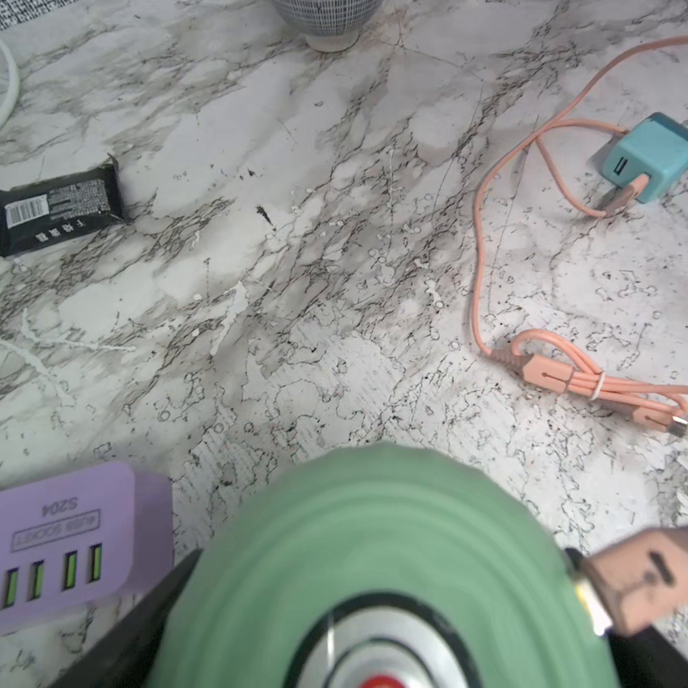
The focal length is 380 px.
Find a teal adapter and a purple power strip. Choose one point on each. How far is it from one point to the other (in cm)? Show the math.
Teal adapter: at (661, 147), depth ~ 24.4 cm
Purple power strip: at (96, 512), depth ~ 15.2 cm
Offset across the image ~ 34.5 cm
Depth offset = 24.4 - 15.2 = 9.2 cm
Distance = sqrt(offset across the image**2 + depth offset**2) = sqrt(34.5**2 + 9.2**2) = 35.7 cm
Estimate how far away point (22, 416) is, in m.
0.199
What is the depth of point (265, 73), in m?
0.319
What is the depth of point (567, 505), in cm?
18.1
